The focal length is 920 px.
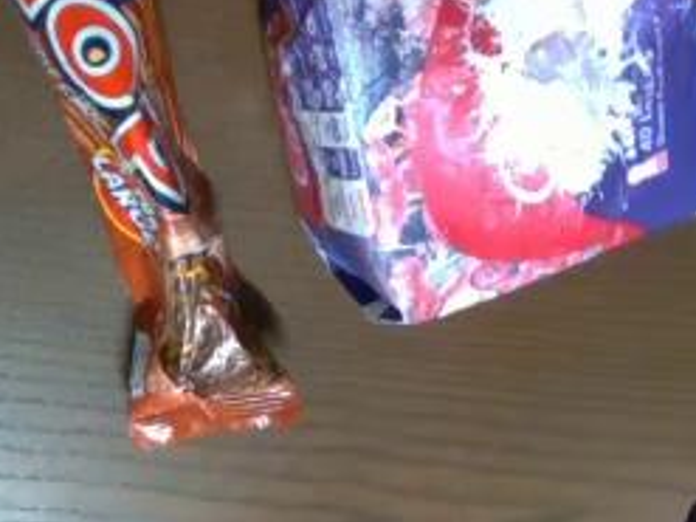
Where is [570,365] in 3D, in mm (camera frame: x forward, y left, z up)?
(352, -80, -38)

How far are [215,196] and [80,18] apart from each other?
0.074m

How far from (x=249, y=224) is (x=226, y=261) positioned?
0.028m

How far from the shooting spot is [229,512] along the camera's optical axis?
0.306 metres

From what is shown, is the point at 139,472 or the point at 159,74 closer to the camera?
the point at 159,74

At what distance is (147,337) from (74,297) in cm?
2.5

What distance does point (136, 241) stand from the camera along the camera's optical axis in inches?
10.09

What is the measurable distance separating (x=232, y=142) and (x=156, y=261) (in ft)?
0.159

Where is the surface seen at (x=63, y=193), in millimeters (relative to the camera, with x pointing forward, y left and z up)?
(261, 84, 20)

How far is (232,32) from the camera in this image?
0.895ft

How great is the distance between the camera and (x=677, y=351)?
37.2 centimetres

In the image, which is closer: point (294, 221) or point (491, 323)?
point (294, 221)

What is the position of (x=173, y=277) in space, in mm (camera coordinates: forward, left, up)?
(252, 49, -5)

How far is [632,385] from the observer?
36.7cm

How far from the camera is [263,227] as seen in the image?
0.290 m

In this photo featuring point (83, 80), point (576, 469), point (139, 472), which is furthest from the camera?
point (576, 469)

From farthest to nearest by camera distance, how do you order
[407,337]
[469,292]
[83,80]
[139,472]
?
[407,337], [139,472], [469,292], [83,80]

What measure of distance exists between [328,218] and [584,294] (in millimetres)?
131

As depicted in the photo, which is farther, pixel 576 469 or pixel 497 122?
pixel 576 469

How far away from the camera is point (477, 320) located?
0.331m

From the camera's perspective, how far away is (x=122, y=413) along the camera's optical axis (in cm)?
28.3

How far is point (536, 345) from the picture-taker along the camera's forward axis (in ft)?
1.127

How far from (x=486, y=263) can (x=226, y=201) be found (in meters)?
0.081
